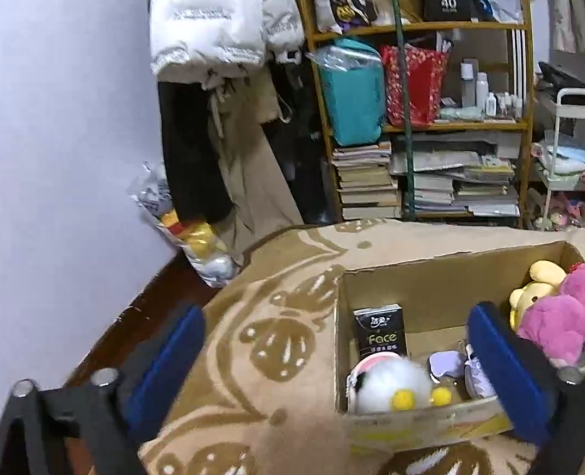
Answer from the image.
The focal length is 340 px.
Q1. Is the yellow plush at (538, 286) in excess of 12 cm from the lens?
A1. yep

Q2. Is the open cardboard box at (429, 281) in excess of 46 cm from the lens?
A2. nope

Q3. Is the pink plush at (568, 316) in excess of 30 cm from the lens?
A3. nope

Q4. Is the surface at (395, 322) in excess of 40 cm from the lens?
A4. nope

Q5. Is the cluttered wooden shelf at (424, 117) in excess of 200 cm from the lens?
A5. nope

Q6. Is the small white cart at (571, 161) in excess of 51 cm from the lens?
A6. yep

